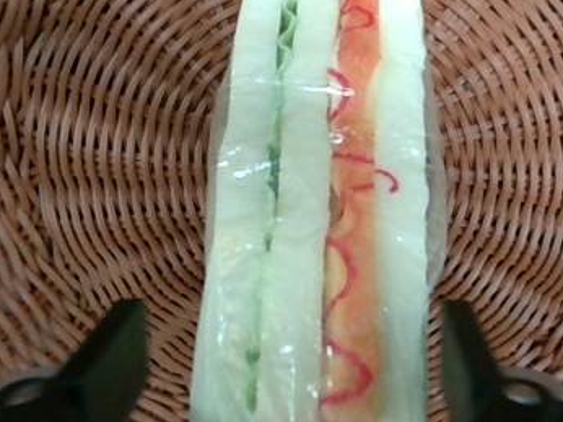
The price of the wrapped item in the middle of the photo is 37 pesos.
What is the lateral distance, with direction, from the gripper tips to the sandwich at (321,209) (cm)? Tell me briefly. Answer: 0.7 centimeters right, approximately.
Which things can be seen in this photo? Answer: A wrapped sandwich, a brown wicker basket and two dark gripper fingers.
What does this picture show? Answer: A sandwich in clear plastic wrap, with green and orange-red layers between white bread, lies on brown wicker between two dark gripper fingers.
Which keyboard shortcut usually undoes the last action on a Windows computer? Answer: Ctrl+Z
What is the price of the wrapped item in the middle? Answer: It is priced at 37 pesos.
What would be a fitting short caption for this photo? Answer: Wrapped sandwich on brown wicker
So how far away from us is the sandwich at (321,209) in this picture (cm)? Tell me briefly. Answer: Around 14.1 centimeters.
